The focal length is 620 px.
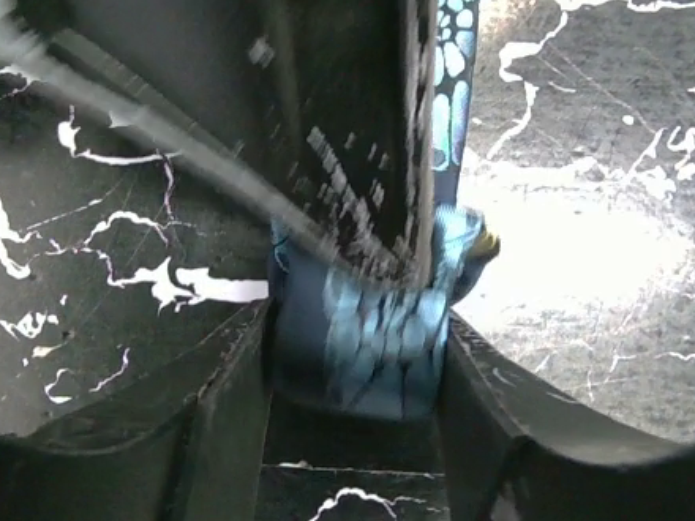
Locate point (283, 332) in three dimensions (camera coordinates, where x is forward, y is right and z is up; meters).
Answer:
(0.129, -0.013, -0.015)

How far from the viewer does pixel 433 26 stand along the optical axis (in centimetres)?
7.8

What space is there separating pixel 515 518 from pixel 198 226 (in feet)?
0.352

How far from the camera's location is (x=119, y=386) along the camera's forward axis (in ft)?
0.504

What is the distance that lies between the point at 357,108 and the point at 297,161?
14mm

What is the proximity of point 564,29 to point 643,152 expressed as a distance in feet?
0.125

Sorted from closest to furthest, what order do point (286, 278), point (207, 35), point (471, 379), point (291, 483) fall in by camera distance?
point (207, 35), point (471, 379), point (286, 278), point (291, 483)

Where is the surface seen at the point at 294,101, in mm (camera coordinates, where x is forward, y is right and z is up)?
(87, -7, 23)

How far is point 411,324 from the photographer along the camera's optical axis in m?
0.125

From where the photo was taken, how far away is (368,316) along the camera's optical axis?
12.5 centimetres

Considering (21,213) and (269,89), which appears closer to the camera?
(269,89)

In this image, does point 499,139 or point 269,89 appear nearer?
point 269,89

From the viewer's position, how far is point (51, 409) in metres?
0.153

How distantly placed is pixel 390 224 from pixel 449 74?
0.055 m

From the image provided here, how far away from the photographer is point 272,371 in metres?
0.143

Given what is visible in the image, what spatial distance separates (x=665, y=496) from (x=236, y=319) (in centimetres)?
10.0

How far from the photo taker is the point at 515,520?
0.239 feet

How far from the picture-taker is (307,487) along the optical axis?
6.02 inches

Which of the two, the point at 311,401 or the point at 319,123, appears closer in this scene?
the point at 319,123

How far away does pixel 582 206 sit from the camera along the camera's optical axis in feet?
0.511

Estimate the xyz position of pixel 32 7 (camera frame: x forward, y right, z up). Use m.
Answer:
(0.079, -0.041, 0.033)

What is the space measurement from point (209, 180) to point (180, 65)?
0.072 meters

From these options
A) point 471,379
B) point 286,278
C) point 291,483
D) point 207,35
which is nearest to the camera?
point 207,35
